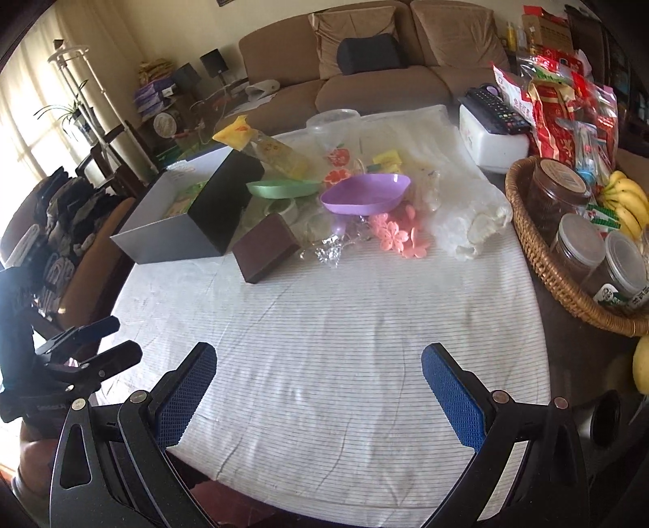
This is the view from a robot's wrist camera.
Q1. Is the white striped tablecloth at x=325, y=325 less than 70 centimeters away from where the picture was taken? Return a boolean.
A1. true

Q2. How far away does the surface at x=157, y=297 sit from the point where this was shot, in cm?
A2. 43.8 centimeters

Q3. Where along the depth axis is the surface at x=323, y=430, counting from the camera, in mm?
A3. 231 millimeters

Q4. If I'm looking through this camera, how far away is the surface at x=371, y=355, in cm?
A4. 26.7 centimeters

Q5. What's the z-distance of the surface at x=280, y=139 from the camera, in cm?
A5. 66.6 centimeters

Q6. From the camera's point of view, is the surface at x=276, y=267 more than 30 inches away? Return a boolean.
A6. false

